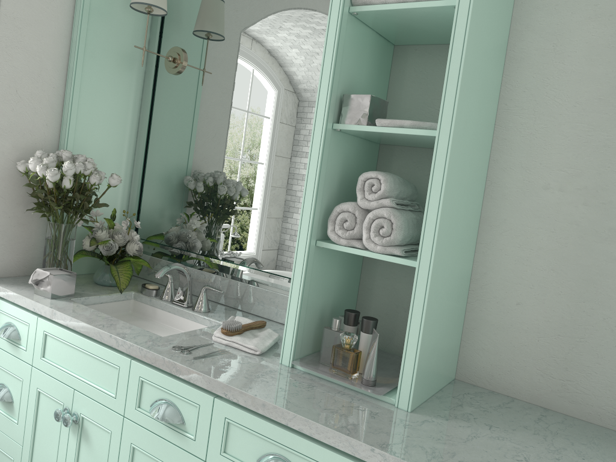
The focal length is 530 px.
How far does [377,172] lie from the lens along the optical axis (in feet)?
5.86

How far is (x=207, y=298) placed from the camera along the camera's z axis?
2660mm

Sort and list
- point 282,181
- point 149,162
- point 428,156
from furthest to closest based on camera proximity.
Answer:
point 149,162 > point 282,181 > point 428,156

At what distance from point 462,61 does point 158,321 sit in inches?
70.5

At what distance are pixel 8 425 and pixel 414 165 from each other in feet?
6.77

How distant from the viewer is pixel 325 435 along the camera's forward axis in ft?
4.77

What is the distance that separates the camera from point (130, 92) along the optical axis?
2918mm

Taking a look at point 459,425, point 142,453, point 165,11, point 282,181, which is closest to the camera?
point 459,425

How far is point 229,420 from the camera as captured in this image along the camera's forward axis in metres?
1.65

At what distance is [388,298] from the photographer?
215 centimetres

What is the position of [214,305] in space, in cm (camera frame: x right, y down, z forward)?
(-45, 47, 258)

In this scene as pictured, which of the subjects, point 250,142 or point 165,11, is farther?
point 165,11

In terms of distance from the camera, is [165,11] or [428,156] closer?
[428,156]

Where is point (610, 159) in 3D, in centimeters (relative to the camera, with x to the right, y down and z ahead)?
(99, -16, 174)

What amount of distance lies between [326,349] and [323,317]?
3.04 m

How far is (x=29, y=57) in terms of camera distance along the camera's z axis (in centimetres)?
249

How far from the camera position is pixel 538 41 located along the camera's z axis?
6.15 feet

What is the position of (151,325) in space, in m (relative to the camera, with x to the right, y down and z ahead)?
(-0.73, 0.54, 2.49)

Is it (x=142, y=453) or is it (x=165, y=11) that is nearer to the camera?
(x=142, y=453)

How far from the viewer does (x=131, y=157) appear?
9.78 ft

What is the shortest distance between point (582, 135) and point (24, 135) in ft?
7.82

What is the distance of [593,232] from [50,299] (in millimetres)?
2135

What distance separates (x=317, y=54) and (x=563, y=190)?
118 centimetres
